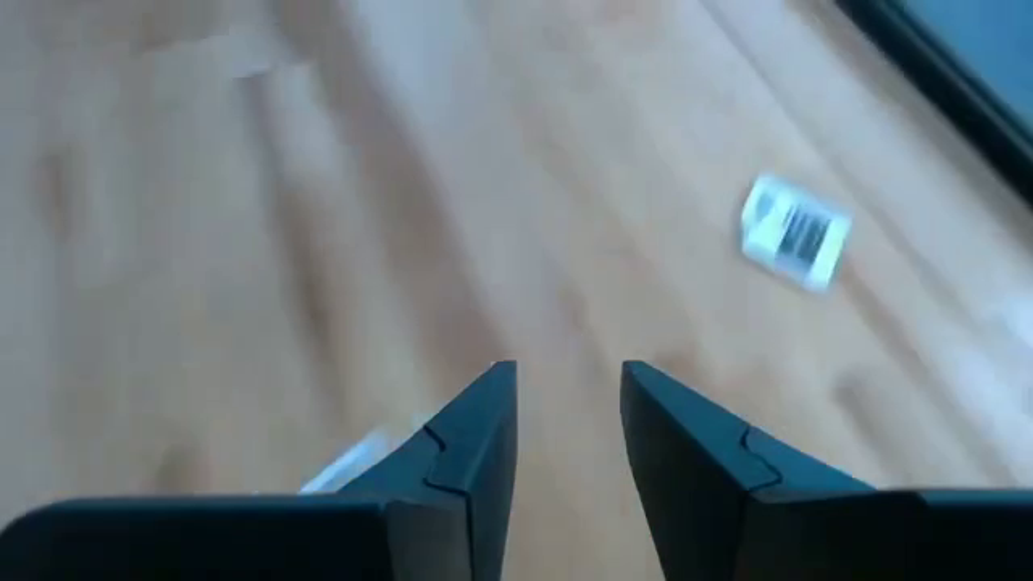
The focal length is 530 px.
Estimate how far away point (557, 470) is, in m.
0.224
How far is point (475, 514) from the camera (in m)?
0.062
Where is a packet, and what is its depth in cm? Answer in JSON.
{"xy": [794, 229], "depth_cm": 28.4}
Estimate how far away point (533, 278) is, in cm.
26.2
